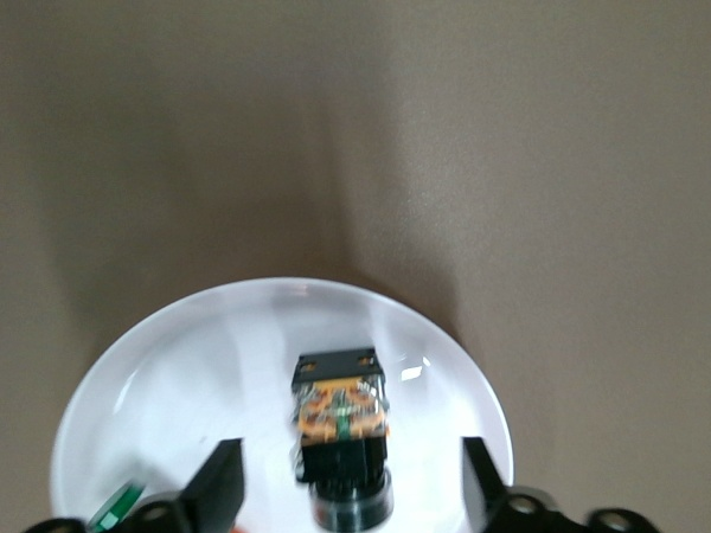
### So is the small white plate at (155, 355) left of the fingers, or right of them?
Left

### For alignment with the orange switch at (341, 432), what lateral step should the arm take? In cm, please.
Left by 0.4 centimetres

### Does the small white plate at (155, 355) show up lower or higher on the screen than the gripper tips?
Higher

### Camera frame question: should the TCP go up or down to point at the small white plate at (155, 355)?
Up

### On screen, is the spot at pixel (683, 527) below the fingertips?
Yes

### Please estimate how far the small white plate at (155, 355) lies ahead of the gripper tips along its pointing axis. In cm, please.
1.9 centimetres

